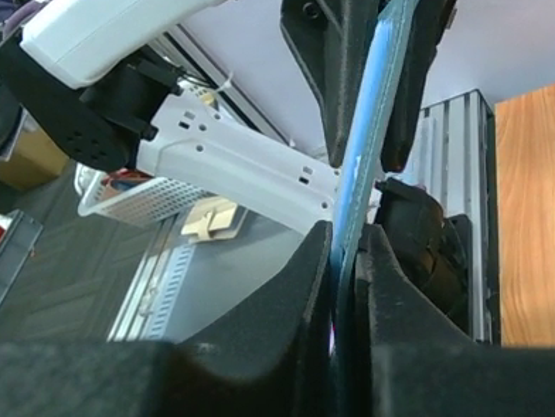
Is it the spot at (48, 7) or the spot at (373, 241) that's farther from the camera? the spot at (48, 7)
Is it the spot at (305, 383) or the spot at (38, 338) that's farther from the camera? the spot at (38, 338)
Is it the spot at (476, 182) or the spot at (75, 257) that's farther from the camera? the spot at (75, 257)
Using depth, how far is the spot at (75, 257) from the spot at (48, 7)? 298.5 centimeters
What's the depth of the spot at (448, 63) in this frame? 74.9 centimeters
